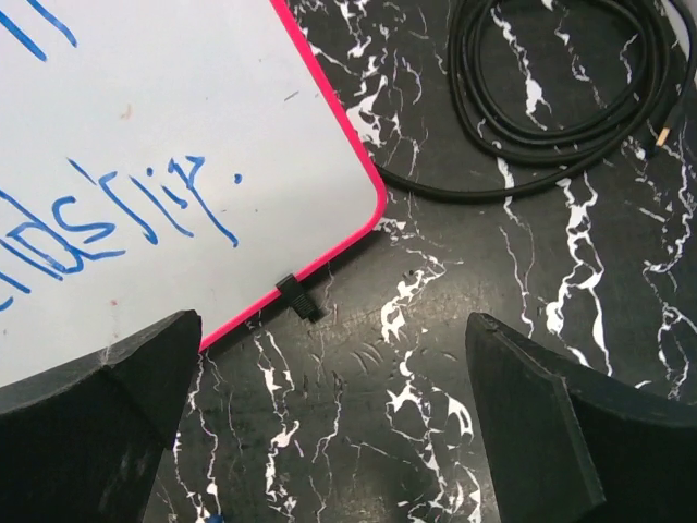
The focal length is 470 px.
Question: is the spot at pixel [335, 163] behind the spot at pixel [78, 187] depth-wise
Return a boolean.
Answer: true

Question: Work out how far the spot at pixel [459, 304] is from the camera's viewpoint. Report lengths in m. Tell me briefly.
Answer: I'd say 0.312 m.

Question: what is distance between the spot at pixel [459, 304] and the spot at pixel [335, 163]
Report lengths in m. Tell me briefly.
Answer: It's about 0.124 m.

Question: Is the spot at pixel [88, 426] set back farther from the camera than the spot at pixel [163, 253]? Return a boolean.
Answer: false

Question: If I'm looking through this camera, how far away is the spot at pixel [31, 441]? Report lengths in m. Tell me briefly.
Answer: It's roughly 0.071 m from the lens.

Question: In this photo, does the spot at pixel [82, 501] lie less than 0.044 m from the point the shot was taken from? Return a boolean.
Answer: false

